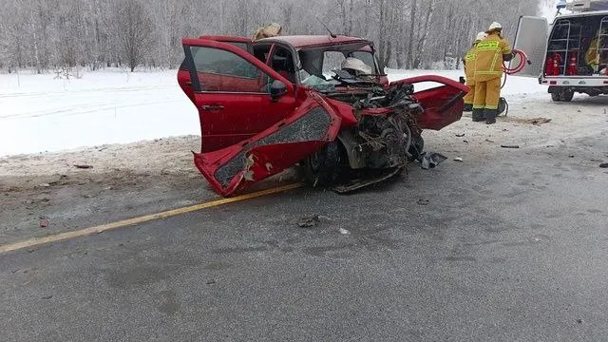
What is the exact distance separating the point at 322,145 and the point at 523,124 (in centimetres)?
687

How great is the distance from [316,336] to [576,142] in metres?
7.30

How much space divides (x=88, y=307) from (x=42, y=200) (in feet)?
8.33

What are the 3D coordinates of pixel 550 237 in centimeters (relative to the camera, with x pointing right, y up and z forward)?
(212, -57, 393)

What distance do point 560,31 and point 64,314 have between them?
14027 mm

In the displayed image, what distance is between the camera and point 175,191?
5.21 metres

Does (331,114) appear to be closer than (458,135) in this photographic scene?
Yes

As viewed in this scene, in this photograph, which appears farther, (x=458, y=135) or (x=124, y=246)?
(x=458, y=135)

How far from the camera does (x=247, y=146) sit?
5031 millimetres

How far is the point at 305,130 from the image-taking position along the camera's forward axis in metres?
4.62

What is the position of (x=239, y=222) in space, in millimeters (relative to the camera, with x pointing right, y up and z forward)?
(-599, -483, 4266)

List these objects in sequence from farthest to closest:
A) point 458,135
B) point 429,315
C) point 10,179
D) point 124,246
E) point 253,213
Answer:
point 458,135, point 10,179, point 253,213, point 124,246, point 429,315

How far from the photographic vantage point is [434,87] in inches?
250

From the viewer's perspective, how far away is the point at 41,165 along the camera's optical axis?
20.7 ft

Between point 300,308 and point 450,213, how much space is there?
7.38 feet

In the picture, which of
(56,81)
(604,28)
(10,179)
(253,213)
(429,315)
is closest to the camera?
(429,315)

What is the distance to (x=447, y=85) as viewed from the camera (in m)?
6.05

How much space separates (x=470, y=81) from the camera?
10.5 meters

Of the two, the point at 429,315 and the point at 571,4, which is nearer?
the point at 429,315

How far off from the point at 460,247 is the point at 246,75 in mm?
3064

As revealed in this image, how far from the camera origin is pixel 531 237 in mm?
3926

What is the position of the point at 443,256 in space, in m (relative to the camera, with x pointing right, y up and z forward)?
(1.09, -0.66, 3.57)

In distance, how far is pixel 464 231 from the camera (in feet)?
13.3
